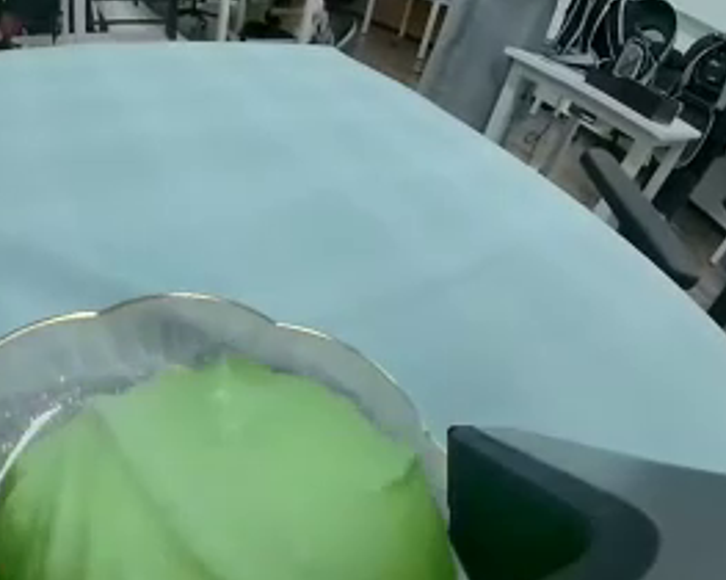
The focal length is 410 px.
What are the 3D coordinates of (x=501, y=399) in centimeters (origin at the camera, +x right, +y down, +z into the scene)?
(6.2, 4.8, 19.2)

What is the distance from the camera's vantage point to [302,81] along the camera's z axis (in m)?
0.415

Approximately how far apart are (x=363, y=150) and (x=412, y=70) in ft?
13.344

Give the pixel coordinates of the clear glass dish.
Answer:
(150, 313)

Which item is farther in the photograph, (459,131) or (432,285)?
(459,131)

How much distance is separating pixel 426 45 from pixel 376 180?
16.953ft

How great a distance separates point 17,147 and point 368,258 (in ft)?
0.773

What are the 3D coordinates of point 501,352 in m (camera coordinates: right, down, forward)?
(0.068, 0.030, 0.214)

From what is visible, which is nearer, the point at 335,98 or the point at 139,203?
the point at 139,203

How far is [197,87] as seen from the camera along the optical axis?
1.096ft

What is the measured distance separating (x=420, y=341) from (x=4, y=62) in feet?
1.515

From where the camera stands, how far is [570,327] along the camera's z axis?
250 millimetres

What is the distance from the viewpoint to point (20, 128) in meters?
0.210

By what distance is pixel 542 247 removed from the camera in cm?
30.5

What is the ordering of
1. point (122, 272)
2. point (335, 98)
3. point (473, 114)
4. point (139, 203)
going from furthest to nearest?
point (473, 114) > point (335, 98) > point (139, 203) > point (122, 272)

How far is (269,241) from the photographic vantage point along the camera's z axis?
212 mm

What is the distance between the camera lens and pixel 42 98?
24.8 cm

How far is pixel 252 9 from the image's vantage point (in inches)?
129.52
